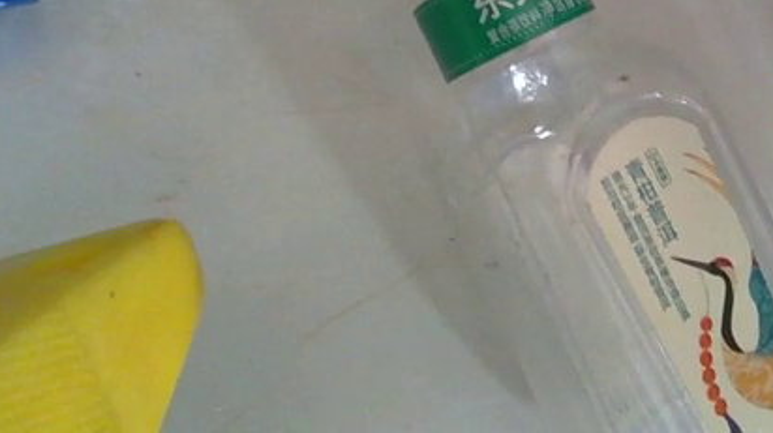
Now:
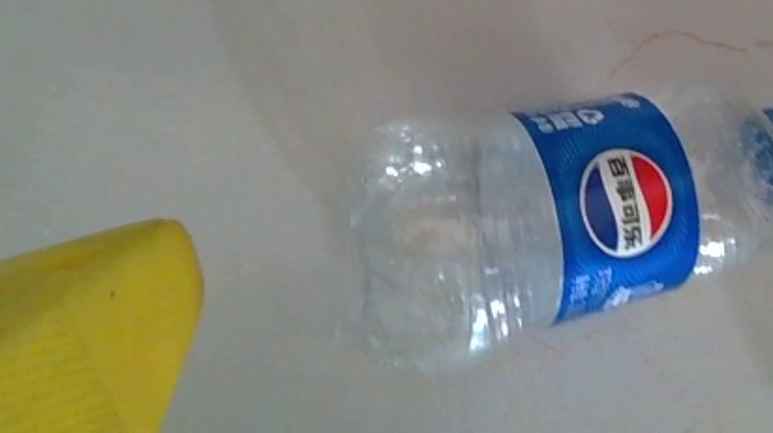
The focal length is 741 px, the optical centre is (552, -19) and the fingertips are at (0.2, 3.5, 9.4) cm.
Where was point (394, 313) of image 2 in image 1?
out of view
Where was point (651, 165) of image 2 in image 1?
out of view
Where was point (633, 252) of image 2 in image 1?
out of view
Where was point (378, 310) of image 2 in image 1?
out of view
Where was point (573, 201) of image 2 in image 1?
out of view
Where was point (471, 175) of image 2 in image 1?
out of view
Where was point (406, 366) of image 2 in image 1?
out of view
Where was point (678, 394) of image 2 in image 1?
[145, 148]
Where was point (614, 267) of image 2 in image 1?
out of view
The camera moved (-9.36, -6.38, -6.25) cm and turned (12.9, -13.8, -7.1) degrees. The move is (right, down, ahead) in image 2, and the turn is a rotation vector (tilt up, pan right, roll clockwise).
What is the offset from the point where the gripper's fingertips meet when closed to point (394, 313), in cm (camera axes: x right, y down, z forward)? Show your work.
Same point in image 1: out of view, so can't triangulate
Depth ≈ 17.0 cm
Right of the camera = (x − centre x) × depth / focal length = (394 − 552) × 17.0 / 741 = -3.6 cm
Down from the camera = (y − centre y) × depth / focal length = (313 − (-19)) × 17.0 / 741 = 7.6 cm
Offset = (right, down, depth) − fingertips = (-3.6, 7.6, 17.0) − (0.2, 3.5, 9.4) = (-3.8, 4.1, 7.6) cm
Would the fingertips close on that exact spot? no
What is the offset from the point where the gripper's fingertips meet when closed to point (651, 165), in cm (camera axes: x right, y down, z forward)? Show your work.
Same point in image 1: out of view, so can't triangulate
Depth ≈ 19.3 cm
Right of the camera = (x − centre x) × depth / focal length = (651 − 552) × 19.3 / 741 = 2.6 cm
Down from the camera = (y − centre y) × depth / focal length = (165 − (-19)) × 19.3 / 741 = 4.8 cm
Offset = (right, down, depth) − fingertips = (2.6, 4.8, 19.3) − (0.2, 3.5, 9.4) = (2.4, 1.3, 9.9) cm
Would the fingertips close on that exact spot? no
